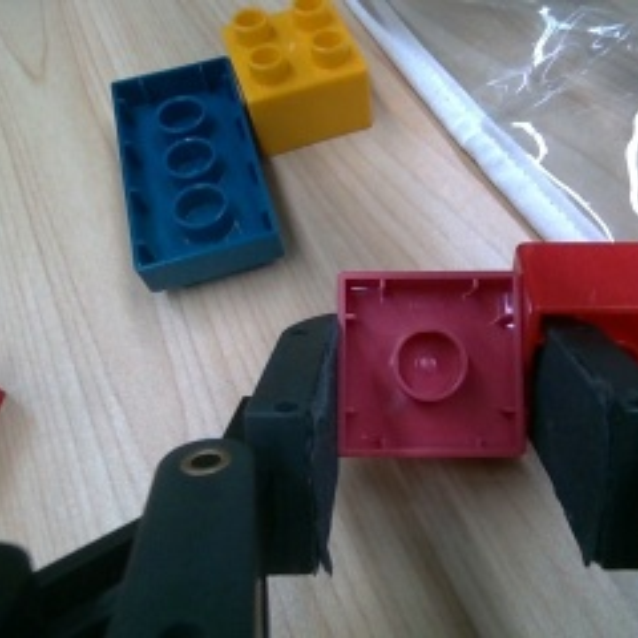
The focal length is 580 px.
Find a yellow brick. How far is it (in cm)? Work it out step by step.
Pixel: (299, 70)
Endpoints: (243, 90), (356, 50)
Apparent size = sqrt((356 - 243)^2 + (90 - 50)^2) = 120 px
Real size ≈ 3.0 cm
Depth = focal length * real size / apparent size = 580 * 3.0 / 120 = 14.5 cm
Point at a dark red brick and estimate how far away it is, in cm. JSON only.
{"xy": [431, 362], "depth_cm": 9.4}
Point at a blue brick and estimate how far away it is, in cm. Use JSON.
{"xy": [195, 168], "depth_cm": 14.4}
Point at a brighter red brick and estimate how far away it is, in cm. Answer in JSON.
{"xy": [623, 304], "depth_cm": 8.5}
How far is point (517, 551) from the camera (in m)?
0.11
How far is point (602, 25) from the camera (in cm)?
17.7
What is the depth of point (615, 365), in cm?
7.6
